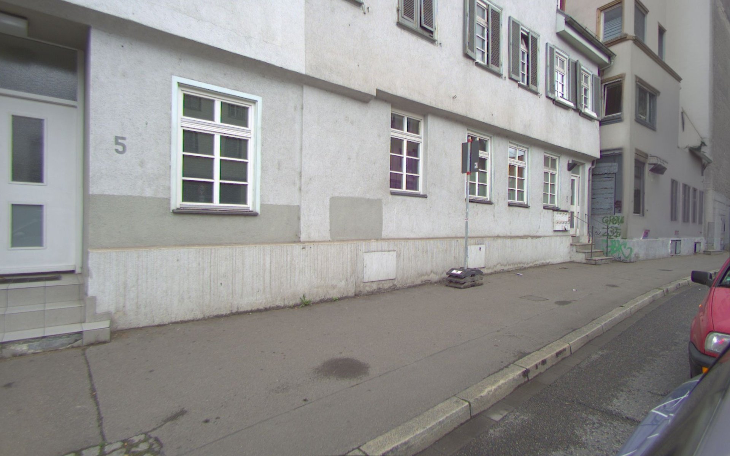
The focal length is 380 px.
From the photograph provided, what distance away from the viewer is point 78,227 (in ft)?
16.0

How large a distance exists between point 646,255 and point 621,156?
350 centimetres

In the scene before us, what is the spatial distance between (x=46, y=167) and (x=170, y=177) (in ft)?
4.94

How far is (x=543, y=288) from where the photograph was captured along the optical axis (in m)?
7.58

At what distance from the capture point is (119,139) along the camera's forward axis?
14.6 ft

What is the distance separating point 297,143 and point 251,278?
2168 mm

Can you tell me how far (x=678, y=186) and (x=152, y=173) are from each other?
18523 mm

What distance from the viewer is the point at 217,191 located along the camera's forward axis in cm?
532

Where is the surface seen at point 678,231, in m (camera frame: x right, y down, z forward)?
(12.73, 0.30, 15.12)

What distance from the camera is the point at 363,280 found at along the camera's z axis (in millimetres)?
6706

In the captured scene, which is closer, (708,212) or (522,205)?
(522,205)

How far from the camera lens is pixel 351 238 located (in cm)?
662

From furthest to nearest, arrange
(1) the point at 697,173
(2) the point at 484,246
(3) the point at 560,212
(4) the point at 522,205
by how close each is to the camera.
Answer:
1. (1) the point at 697,173
2. (3) the point at 560,212
3. (4) the point at 522,205
4. (2) the point at 484,246

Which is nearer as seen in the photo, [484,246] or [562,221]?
[484,246]

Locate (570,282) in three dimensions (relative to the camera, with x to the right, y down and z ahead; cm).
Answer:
(460, 125, 827)

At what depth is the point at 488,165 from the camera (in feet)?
31.9

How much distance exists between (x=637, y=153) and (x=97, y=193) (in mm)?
15552

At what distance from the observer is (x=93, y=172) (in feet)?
14.3

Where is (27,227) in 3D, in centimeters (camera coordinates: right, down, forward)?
(-415, 5, 471)

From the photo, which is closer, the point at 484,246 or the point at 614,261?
the point at 484,246

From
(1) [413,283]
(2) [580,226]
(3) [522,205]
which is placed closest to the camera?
(1) [413,283]

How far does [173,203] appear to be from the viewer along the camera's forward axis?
16.0 ft

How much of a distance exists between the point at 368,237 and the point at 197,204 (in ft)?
9.92
